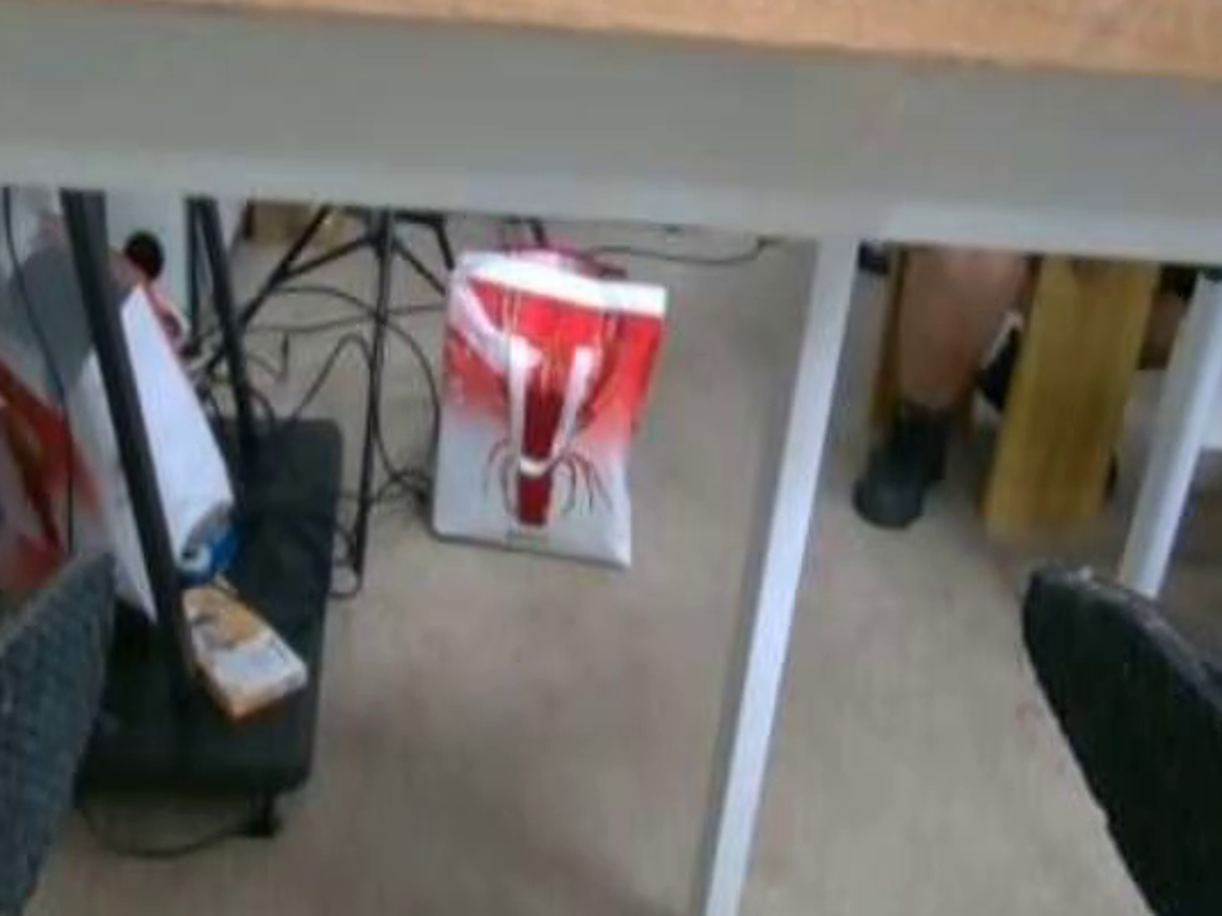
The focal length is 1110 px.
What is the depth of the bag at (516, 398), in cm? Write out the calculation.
Real size ≈ 26.8 cm
Edge pixels: (444, 388), (638, 416)
Apparent size = √((638 - 444)² + (416 - 388)²) = 196 px
Depth = focal length × real size / apparent size = 1110 × 26.8 / 196 = 151.8 cm
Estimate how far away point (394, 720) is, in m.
1.279
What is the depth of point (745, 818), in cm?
91.7
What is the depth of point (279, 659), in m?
1.182
